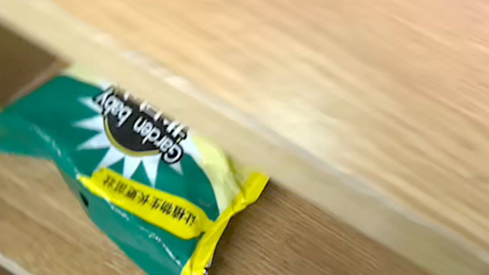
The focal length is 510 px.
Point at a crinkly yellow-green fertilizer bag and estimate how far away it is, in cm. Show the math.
Pixel: (158, 189)
Opposite edges: (4, 108), (218, 239)
Apparent size = √((218 - 4)² + (239 - 108)²) = 251 px
Real size ≈ 11.3 cm
Distance = focal length × real size / apparent size = 510 × 11.3 / 251 = 23.0 cm
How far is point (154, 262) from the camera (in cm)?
21.3
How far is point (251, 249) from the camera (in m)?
0.24
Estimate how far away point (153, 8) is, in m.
0.10
